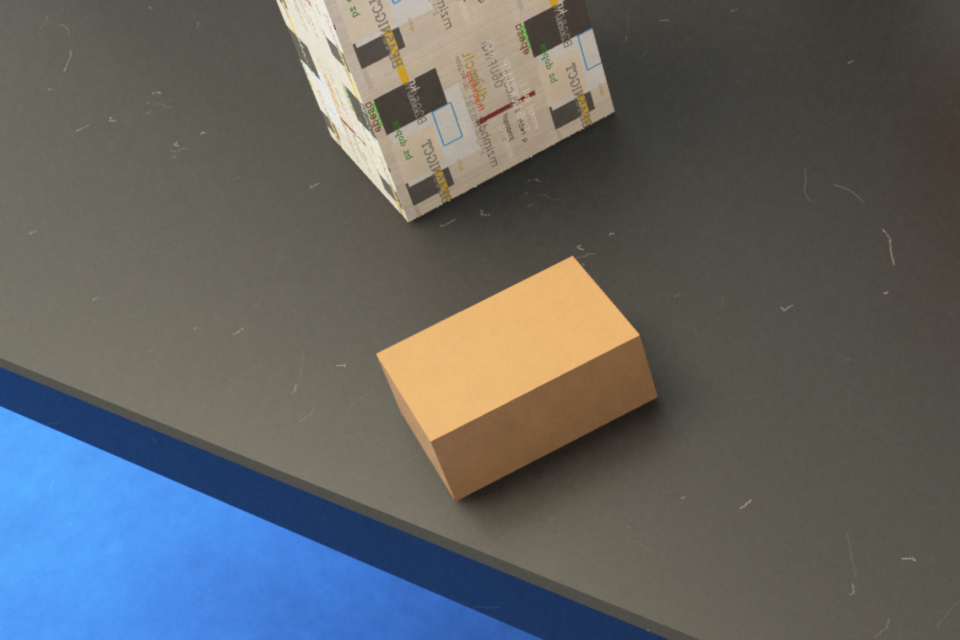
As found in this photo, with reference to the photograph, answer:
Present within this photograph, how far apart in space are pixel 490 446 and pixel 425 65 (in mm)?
137

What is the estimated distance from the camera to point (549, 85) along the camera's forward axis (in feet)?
1.83

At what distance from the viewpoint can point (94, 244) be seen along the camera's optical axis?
0.60 m

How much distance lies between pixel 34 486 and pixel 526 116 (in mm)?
1157

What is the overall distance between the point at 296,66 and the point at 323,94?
0.250 ft

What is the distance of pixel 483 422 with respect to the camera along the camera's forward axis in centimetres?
45.0

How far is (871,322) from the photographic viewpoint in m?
0.47

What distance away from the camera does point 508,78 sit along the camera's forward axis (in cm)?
54.8

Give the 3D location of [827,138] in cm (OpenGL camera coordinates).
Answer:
(10.8, 5.6, -53.4)

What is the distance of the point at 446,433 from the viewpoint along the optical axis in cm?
44.7

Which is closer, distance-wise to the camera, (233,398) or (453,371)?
(453,371)

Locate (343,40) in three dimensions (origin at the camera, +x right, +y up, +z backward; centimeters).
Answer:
(-4.1, 8.4, -51.5)

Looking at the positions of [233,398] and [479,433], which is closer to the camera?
[479,433]

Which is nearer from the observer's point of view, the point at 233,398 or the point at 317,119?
the point at 233,398

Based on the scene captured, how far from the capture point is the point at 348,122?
567mm

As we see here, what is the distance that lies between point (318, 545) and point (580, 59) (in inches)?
37.42

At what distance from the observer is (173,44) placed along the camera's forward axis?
2.276ft
